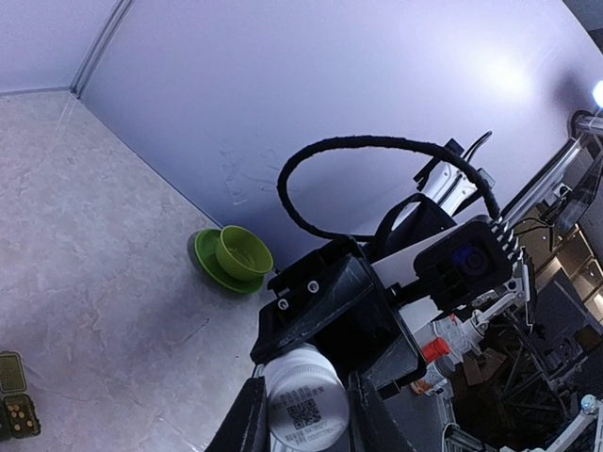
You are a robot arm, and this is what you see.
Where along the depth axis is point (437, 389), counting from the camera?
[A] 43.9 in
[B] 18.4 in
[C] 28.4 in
[C] 28.4 in
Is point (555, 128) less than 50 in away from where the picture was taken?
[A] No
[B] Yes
[B] Yes
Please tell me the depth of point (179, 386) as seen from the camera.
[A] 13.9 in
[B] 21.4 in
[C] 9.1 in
[A] 13.9 in
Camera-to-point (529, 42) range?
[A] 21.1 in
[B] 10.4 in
[A] 21.1 in
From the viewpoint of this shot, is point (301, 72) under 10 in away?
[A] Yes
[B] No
[B] No
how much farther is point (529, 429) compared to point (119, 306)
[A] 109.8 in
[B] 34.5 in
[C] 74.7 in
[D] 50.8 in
[C] 74.7 in
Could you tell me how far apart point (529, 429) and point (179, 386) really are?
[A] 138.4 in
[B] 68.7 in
[A] 138.4 in
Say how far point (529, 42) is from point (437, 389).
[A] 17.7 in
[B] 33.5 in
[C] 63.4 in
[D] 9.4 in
[B] 33.5 in
